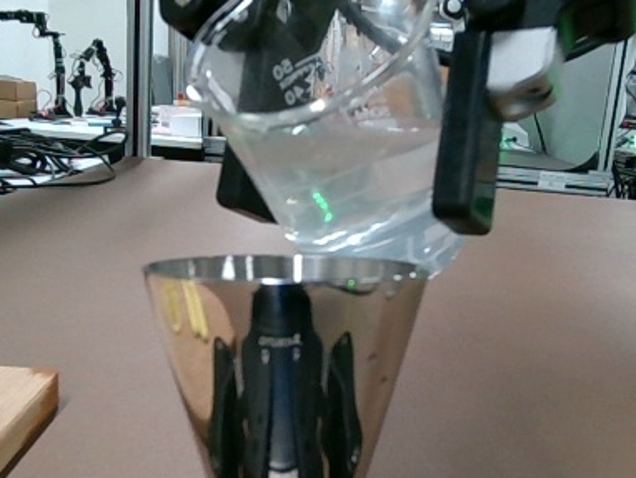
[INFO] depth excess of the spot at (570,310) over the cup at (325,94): 35.2 centimeters
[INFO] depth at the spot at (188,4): 19.4 centimeters
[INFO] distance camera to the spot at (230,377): 10.4 centimeters
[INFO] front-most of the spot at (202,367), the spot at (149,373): The spot at (202,367)
